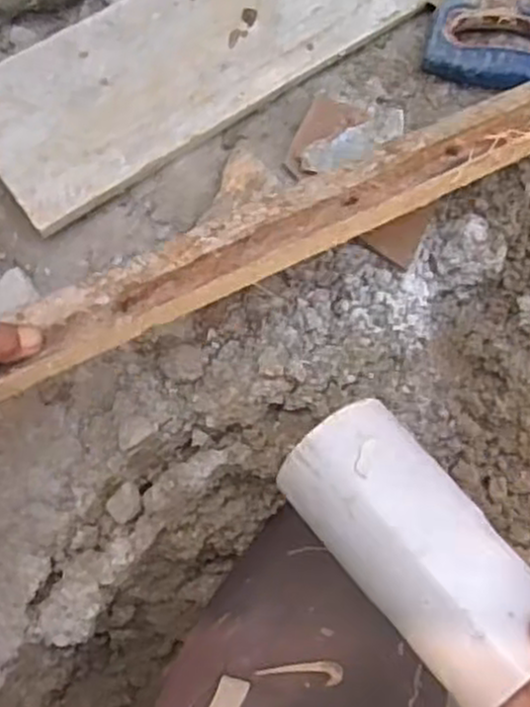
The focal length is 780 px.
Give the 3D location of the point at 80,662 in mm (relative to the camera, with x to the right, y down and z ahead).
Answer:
(-155, 260, 672)

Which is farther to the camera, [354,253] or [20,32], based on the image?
[20,32]

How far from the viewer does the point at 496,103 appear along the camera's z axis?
0.629 metres

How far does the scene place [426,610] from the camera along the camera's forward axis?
476 millimetres

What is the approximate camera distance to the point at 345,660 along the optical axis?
1.802 ft

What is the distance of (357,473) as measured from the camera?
1.658 ft

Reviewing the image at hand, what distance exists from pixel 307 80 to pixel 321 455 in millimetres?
405

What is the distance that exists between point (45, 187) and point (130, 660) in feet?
1.420

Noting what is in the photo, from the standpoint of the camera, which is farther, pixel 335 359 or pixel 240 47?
pixel 240 47

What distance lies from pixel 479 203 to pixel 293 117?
0.191m

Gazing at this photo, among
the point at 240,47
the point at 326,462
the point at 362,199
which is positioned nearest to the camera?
the point at 326,462

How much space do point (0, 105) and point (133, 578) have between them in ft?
1.415

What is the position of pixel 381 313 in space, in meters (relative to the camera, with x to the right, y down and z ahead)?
(0.101, -0.035, 0.677)

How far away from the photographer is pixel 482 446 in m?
0.756

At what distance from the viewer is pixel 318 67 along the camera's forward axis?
741 millimetres

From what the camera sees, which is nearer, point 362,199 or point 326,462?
point 326,462

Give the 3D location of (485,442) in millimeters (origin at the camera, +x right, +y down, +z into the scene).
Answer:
(211, 85, 755)

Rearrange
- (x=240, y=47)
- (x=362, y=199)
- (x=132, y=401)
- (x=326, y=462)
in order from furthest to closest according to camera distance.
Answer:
(x=240, y=47) → (x=132, y=401) → (x=362, y=199) → (x=326, y=462)

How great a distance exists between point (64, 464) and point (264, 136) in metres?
0.345

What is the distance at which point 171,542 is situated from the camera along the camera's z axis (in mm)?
659

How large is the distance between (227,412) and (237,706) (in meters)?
0.219

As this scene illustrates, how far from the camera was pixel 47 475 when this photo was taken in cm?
64.6

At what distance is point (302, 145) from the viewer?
0.705 meters
